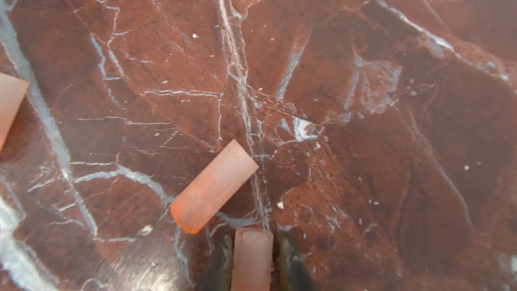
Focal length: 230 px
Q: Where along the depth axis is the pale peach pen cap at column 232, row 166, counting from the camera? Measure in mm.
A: 91 millimetres
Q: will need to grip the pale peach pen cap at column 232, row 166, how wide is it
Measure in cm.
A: 1.5 centimetres
